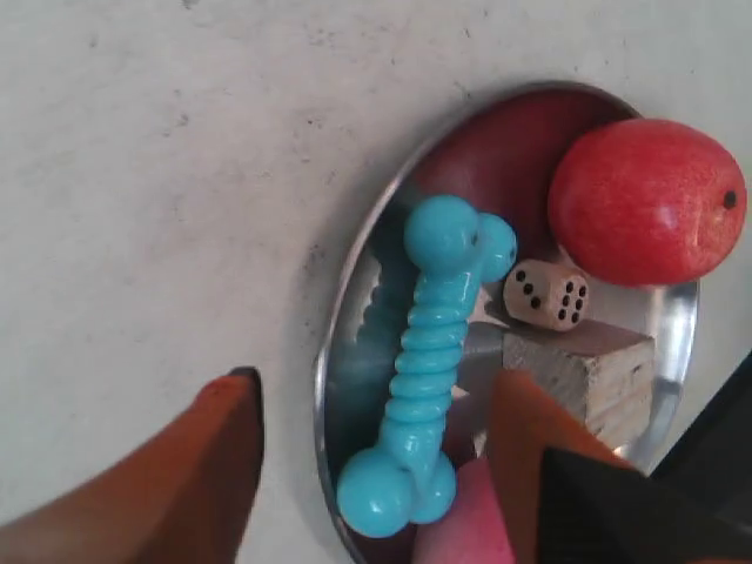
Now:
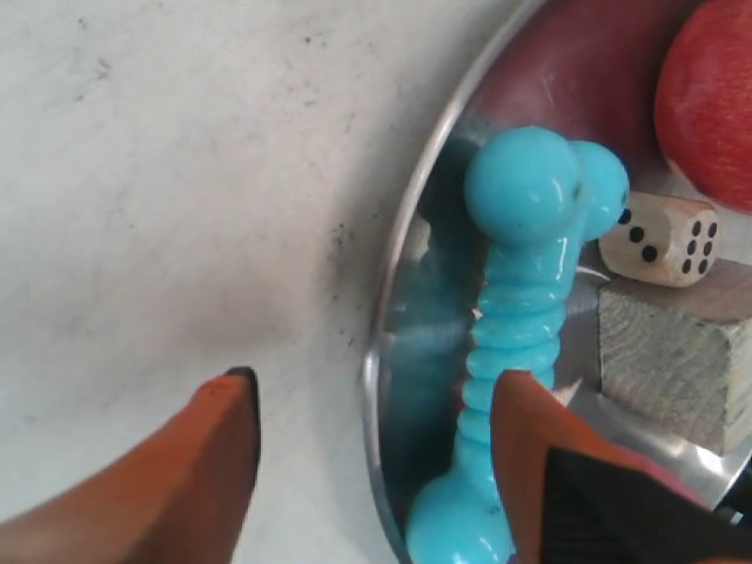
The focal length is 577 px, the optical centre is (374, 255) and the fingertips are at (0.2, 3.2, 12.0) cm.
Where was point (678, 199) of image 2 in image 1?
[558, 265]
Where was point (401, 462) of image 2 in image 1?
[339, 436]
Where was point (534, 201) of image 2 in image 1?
[446, 242]
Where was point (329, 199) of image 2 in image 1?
[310, 226]
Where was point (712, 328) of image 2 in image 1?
[576, 358]
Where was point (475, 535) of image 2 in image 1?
[388, 487]
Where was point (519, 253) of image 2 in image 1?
[436, 279]
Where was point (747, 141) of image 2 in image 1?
[601, 227]
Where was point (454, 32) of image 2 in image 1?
[406, 130]
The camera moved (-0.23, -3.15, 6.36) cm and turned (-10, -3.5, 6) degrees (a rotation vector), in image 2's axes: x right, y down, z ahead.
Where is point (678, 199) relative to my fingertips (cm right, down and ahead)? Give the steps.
Match in image 1: (558, 265)
Lens distortion: small
Corrected for the turn = (558, 265) rotated by (10, 3.5, -6) degrees = (596, 141)
Parallax in x = 596 − 678 = -82 px
Pixels from centre = 596 − 374 = 222 px
Depth = (focal length × move right − pixels from centre × move ahead) ÷ parallax = (577 × (-0.23) − 222 × 6.36) ÷ (-82) = (-132.71 − 1411.92) ÷ (-82) = -1544.63 ÷ (-82) = 18.8 cm
Right of the camera = (x − centre x) × depth ÷ focal length = (678 − 374) × 18.8 ÷ 577 = 9.9 cm
Down from the camera = (y − centre y) × depth ÷ focal length = (199 − 255) × 18.8 ÷ 577 = -1.8 cm
From the fingertips = (right, down, depth) − fingertips = (9.9, -1.8, 18.8) − (0.2, 3.2, 12.0) = (9.7, -5.0, 6.8) cm
Between the fingers? no
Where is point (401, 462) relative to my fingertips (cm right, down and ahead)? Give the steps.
Match in image 1: (339, 436)
Lens distortion: small
Corrected for the turn = (339, 436) rotated by (10, 3.5, -6) degrees = (388, 331)
Parallax in y = 331 − 462 = -131 px
Pixels from centre = 331 − 255 = 76 px
Depth = (focal length × move down − pixels from centre × move ahead) ÷ parallax = (577 × (-3.15) − 76 × 6.36) ÷ (-131) = (-1817.55 − 483.36) ÷ (-131) = -2300.91 ÷ (-131) = 17.6 cm
Right of the camera = (x − centre x) × depth ÷ focal length = (401 − 374) × 17.6 ÷ 577 = 0.8 cm
Down from the camera = (y − centre y) × depth ÷ focal length = (462 − 255) × 17.6 ÷ 577 = 6.3 cm
From the fingertips = (right, down, depth) − fingertips = (0.8, 6.3, 17.6) − (0.2, 3.2, 12.0) = (0.6, 3.1, 5.6) cm
Between the fingers? no
